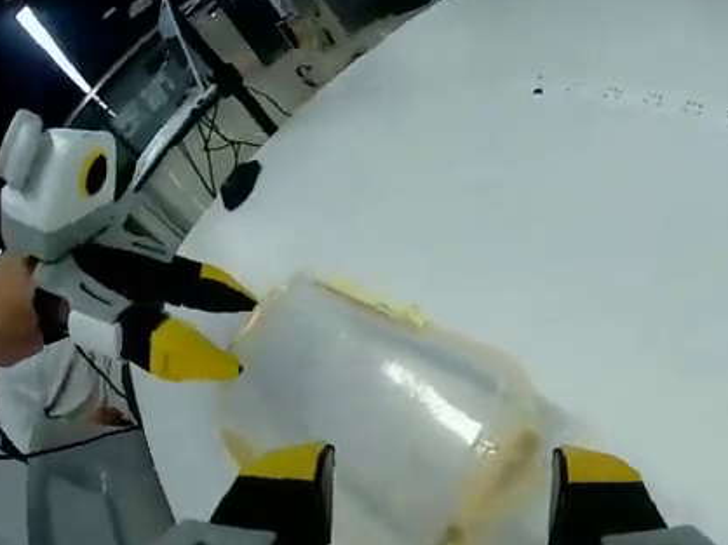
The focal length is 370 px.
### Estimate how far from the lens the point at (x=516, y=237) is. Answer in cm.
24.5 centimetres

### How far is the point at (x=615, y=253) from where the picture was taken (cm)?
19.4 centimetres

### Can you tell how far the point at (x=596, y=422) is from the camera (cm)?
15.2 centimetres

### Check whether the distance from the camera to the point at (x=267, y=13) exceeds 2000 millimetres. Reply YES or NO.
YES

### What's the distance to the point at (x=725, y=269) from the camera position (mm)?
141 millimetres

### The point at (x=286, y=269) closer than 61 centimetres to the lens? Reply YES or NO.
YES

